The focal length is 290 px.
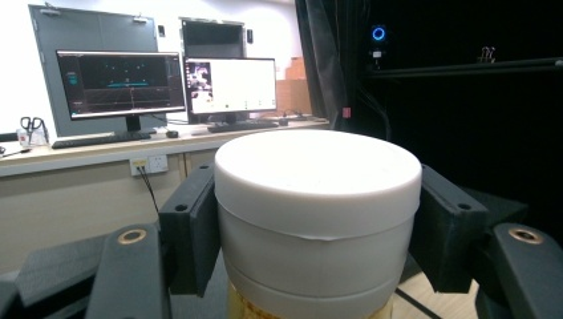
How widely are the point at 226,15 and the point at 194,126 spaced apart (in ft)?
6.906

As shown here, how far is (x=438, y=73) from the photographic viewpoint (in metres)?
1.188

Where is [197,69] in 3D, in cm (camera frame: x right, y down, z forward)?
(-51.3, -54.9, 175.8)

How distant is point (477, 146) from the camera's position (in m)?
1.216

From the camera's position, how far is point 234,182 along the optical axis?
67 mm

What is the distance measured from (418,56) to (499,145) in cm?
51.6

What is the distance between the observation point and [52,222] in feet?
4.132

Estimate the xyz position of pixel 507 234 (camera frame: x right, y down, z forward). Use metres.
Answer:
(0.050, 0.016, 0.063)

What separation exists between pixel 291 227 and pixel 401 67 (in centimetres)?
154.6

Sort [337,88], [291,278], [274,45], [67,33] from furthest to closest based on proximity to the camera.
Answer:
[274,45], [67,33], [337,88], [291,278]

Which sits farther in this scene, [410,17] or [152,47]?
[152,47]

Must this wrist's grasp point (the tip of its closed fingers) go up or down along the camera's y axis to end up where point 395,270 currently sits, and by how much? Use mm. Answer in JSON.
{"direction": "down", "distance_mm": 20}

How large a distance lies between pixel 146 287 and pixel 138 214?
1.574 m

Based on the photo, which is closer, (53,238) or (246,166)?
(246,166)

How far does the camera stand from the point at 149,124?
183.6 cm

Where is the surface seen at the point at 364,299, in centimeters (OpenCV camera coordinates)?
(2.0, 3.3, 6.8)

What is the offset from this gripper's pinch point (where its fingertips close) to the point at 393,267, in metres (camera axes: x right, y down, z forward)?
(0.018, 0.019, -0.042)

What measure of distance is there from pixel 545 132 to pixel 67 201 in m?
1.918

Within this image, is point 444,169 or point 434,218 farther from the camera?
point 444,169

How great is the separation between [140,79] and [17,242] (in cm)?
96.9

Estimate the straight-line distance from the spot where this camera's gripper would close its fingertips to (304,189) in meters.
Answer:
0.053

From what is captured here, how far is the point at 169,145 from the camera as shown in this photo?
1.450 meters

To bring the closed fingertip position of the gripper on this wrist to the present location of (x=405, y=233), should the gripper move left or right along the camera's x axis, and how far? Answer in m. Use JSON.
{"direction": "right", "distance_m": 0.021}

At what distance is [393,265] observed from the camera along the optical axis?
0.232 ft

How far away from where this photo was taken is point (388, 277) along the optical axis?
0.071 m

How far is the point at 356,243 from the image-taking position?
0.062 meters

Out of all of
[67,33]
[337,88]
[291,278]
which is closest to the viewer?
[291,278]
